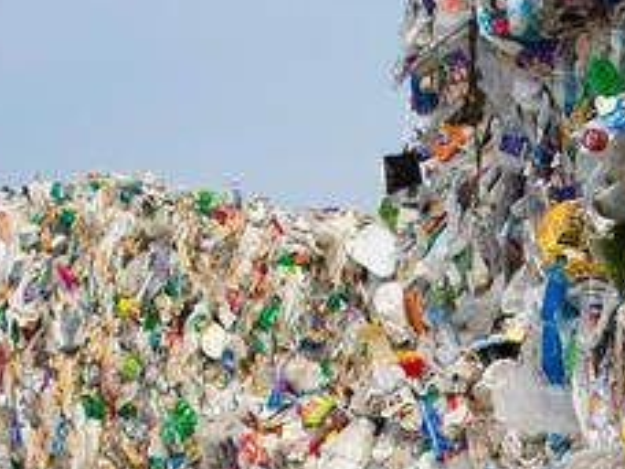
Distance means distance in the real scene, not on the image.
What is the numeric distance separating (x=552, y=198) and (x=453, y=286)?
419 millimetres

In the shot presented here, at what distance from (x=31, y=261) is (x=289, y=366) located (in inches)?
53.3

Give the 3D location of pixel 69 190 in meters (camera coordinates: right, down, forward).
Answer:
(-0.53, -0.10, 4.80)

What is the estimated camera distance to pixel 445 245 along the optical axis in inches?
126

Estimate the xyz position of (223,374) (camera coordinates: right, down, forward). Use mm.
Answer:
(-159, 263, 3918)

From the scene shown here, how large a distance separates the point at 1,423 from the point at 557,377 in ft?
8.46

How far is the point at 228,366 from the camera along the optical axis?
3.91 meters

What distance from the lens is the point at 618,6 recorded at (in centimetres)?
261

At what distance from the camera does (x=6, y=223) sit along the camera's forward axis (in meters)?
5.49

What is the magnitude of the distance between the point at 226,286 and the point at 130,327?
39cm

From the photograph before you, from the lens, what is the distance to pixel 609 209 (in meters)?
2.34

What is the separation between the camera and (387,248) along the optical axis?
3.49 metres

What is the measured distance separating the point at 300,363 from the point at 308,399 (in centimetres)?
10

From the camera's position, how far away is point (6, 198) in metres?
5.78

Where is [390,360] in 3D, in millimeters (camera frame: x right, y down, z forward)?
(133, 211, 3451)

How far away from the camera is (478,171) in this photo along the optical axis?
10.3 ft

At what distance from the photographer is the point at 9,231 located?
5.38m
